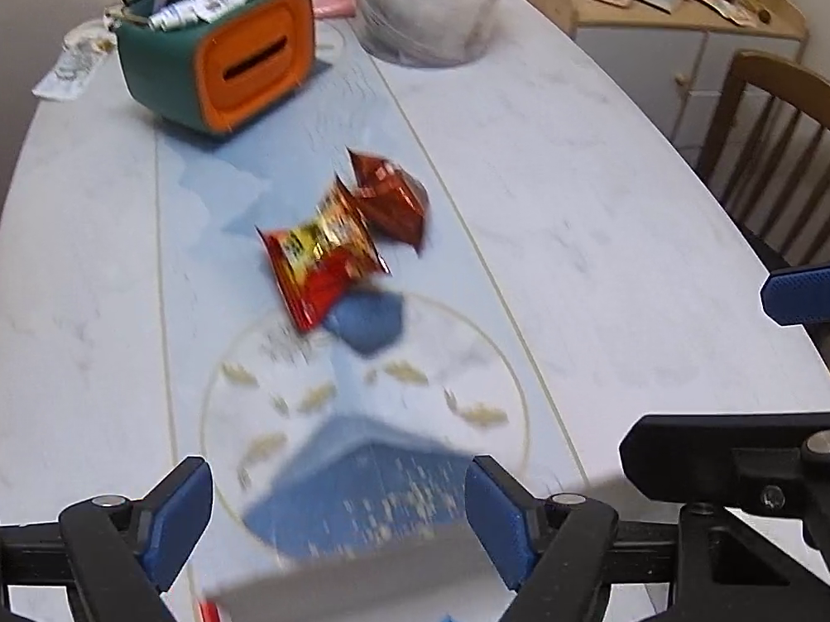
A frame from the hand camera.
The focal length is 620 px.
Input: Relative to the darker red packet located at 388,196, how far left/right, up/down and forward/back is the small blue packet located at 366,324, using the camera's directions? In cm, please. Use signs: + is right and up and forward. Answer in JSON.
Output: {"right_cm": -2.1, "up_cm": -11.3, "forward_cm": -2.2}
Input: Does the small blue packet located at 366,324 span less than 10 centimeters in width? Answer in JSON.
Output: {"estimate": true}
